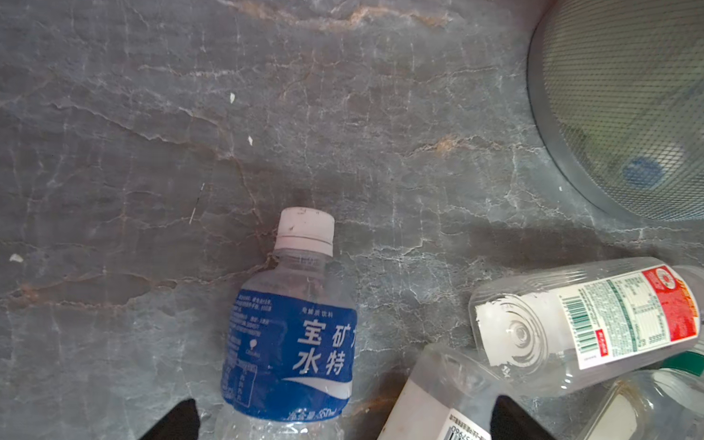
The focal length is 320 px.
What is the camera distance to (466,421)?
0.153 m

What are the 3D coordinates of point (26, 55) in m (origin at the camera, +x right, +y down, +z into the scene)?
(-0.188, -0.088, 0.182)

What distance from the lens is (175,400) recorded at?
0.551 feet

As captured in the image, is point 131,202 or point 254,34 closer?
point 131,202

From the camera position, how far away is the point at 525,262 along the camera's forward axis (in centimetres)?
24.6

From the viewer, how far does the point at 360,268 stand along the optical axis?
210 mm

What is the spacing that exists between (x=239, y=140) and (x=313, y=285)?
0.364 feet

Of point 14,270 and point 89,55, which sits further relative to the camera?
point 89,55

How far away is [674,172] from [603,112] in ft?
0.200

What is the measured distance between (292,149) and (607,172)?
0.237 meters

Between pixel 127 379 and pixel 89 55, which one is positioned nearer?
pixel 127 379

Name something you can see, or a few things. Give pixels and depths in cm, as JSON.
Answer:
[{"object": "blue-labelled bottle", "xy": [292, 360], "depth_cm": 12.9}]

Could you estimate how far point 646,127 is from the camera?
0.213 metres

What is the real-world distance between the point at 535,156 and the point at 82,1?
33.3 centimetres

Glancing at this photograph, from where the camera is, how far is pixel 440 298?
0.727 ft

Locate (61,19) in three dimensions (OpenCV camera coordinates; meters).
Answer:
(-0.174, -0.112, 0.191)

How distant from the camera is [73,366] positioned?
0.521 feet

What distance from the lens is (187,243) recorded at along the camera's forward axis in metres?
0.185
